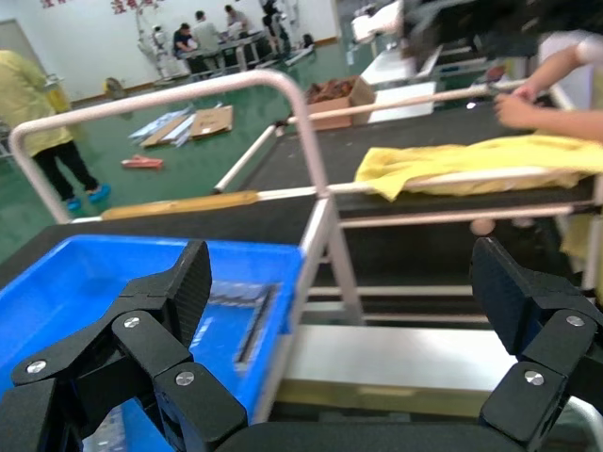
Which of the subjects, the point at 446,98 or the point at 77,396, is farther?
the point at 446,98

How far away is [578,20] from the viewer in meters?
0.239

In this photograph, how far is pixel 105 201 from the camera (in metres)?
3.995

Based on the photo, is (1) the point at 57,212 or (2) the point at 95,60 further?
(2) the point at 95,60

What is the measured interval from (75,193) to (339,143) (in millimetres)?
3434

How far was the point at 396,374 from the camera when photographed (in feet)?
2.191

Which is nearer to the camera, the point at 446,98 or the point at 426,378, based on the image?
the point at 426,378

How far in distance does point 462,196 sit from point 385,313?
443 millimetres

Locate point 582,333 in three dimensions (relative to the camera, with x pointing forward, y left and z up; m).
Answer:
(0.095, -0.067, -0.026)

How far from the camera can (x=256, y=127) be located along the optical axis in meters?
4.990

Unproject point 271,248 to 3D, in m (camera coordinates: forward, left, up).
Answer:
(0.526, 0.037, -0.028)

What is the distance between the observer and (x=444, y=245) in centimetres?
149.0

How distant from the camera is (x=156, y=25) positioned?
638.3cm

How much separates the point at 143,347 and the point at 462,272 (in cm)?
138.9

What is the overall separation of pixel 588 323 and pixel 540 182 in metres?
1.013

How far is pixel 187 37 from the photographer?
648.1cm

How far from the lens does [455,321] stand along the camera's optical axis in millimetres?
1209

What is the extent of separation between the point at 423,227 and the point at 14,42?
24.094 ft

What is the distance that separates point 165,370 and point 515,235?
1571mm

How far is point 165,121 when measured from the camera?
5.705m

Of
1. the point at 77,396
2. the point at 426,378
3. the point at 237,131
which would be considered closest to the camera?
the point at 77,396

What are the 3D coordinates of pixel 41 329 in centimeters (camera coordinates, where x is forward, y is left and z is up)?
(55.0, 34.4, -13.7)

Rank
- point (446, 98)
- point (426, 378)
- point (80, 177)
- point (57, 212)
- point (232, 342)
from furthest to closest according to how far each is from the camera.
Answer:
1. point (80, 177)
2. point (446, 98)
3. point (57, 212)
4. point (426, 378)
5. point (232, 342)
